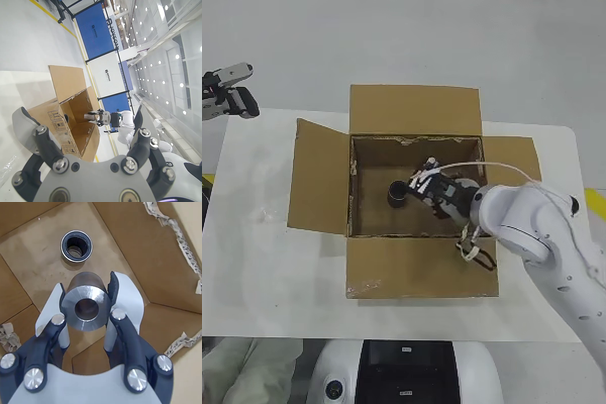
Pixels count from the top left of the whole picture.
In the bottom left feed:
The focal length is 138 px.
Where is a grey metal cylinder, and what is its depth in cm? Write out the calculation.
Location: (86, 308)
Edge pixels: (64, 309), (107, 295)
Apparent span = √((107 − 64)² + (309 − 295)²) = 45 px
Physical span ≈ 3.2 cm
Distance = focal length × physical span / apparent span = 138 × 3.2 / 45 = 9.8 cm
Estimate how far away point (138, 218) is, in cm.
19.8
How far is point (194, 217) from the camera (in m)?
0.15
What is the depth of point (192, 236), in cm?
15.1
